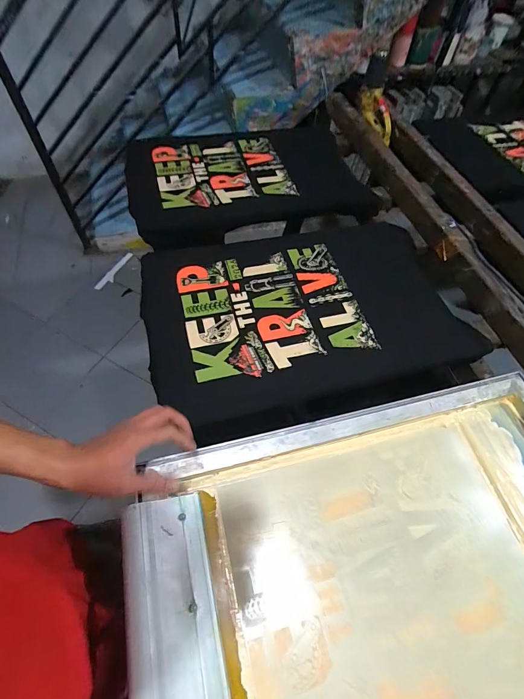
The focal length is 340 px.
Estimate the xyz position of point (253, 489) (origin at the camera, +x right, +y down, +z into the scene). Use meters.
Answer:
(-0.013, 0.202, 0.488)

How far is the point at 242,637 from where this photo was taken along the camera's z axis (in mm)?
398

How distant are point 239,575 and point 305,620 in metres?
0.095

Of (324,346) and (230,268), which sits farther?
(230,268)

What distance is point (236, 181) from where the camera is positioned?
2.904 ft

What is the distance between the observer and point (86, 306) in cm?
189.3

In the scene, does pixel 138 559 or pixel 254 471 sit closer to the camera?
pixel 138 559

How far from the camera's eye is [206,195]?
2.757ft

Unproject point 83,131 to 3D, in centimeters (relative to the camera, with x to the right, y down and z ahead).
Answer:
(-88.8, -108.4, 168.0)

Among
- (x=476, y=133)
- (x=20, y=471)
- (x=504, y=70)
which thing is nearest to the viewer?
(x=20, y=471)

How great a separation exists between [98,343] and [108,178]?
43.40 inches

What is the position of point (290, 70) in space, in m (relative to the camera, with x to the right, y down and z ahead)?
(0.134, -1.328, 1.608)

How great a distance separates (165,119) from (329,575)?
215.3cm

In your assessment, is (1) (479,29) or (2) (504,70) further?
(2) (504,70)

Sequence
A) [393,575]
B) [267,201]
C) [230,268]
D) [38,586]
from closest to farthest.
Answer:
1. [38,586]
2. [393,575]
3. [230,268]
4. [267,201]

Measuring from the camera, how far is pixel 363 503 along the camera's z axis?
49.0 centimetres

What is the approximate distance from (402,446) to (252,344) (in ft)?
1.001

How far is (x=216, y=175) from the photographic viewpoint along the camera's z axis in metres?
0.896

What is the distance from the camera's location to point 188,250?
2.438 ft

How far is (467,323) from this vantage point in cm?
68.9

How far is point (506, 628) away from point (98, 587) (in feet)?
1.723

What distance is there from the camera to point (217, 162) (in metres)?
0.942

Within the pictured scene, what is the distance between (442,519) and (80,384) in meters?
1.608
